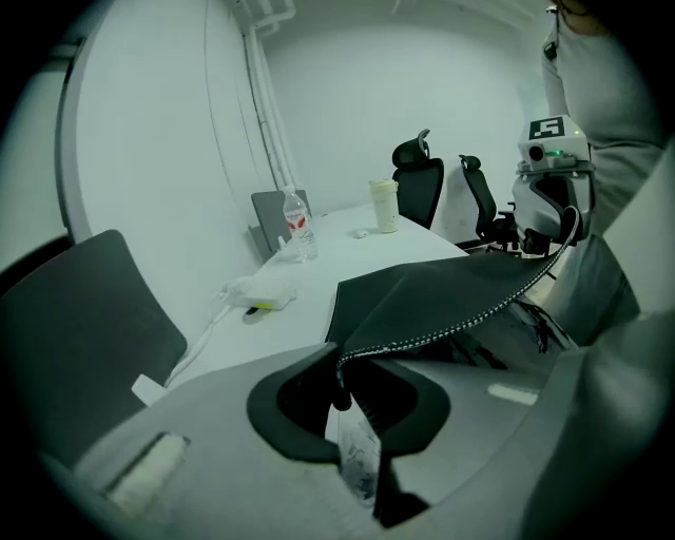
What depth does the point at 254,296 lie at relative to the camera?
11.72 inches

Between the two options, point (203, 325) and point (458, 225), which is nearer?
point (203, 325)

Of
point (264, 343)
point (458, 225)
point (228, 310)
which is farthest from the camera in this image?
point (458, 225)

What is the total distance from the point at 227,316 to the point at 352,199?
51.36 inches

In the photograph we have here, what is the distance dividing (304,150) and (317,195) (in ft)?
1.324

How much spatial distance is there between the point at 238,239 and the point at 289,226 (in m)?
0.278

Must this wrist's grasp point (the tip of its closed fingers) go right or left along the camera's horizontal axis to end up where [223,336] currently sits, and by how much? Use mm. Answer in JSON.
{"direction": "left", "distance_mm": 228}

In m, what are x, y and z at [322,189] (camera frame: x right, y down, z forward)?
(-0.157, -0.654, 1.283)

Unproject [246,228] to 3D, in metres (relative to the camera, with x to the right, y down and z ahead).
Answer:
(-0.398, -0.157, 0.607)

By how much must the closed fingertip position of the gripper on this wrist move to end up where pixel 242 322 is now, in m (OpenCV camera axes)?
(-0.203, 0.059, 0.166)

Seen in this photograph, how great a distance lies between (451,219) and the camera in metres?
1.527

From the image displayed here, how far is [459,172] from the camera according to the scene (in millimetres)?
1300

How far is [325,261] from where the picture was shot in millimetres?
450

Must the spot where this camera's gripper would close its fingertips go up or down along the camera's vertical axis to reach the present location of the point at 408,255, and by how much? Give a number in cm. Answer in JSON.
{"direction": "up", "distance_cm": 7.7}

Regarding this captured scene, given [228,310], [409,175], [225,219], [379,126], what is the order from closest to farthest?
[228,310] < [225,219] < [409,175] < [379,126]

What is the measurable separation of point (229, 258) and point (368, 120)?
4.839ft

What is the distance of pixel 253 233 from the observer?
659mm

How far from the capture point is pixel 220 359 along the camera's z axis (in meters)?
0.198

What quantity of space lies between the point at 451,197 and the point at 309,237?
1.728 meters

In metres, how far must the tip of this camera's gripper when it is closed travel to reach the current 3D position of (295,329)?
0.158

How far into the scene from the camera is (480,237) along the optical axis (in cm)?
125.6

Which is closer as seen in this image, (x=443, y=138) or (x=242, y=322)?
(x=242, y=322)

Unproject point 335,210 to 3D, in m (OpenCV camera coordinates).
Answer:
(-0.041, -0.490, 1.370)

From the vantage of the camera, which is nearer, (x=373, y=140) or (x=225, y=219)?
(x=225, y=219)

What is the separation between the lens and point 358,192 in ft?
4.328

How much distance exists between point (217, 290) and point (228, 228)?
0.771 ft

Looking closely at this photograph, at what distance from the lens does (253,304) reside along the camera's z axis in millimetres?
301
